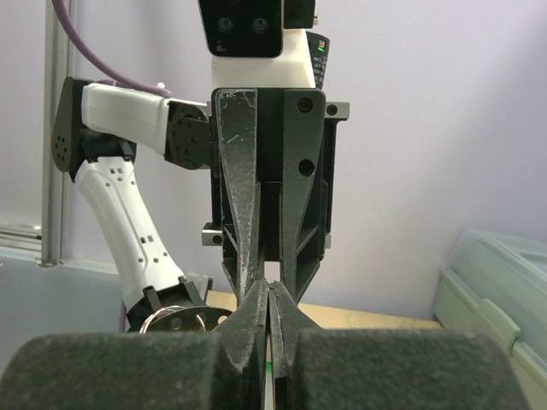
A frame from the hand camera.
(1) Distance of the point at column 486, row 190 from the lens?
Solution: Approximately 75.2 cm.
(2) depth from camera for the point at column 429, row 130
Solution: Estimated at 70.9 cm.
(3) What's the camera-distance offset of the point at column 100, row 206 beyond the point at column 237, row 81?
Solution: Looks like 24.8 cm.
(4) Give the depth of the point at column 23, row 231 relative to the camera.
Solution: I'd estimate 83.2 cm.
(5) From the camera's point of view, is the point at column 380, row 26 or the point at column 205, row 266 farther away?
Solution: The point at column 205, row 266, it's more distant.
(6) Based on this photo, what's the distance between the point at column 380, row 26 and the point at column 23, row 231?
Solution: 86.0 cm or so.
